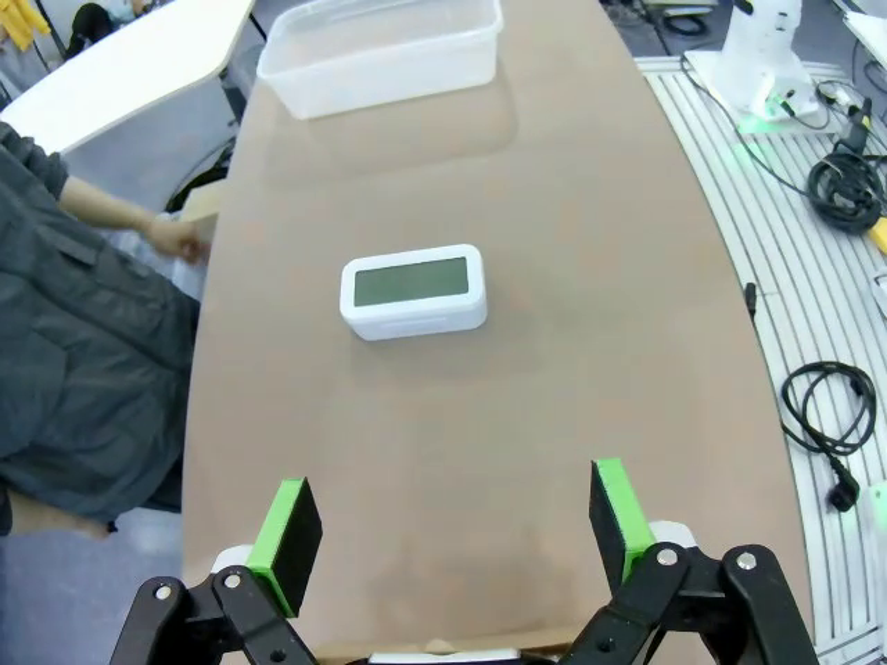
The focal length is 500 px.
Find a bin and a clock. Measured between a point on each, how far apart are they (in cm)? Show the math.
Bin: at (383, 75), depth ≈ 58.7 cm
Clock: at (413, 293), depth ≈ 46.1 cm
Offset in the image plane ≈ 30.4 cm
Depth offset = 58.7 - 46.1 = 12.6 cm
Distance = √(offset in the image plane² + depth offset²) = √(30.4² + 12.6²) = 32.9 cm
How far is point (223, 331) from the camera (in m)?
0.533
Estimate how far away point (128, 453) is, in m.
0.570
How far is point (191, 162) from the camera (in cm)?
213.6
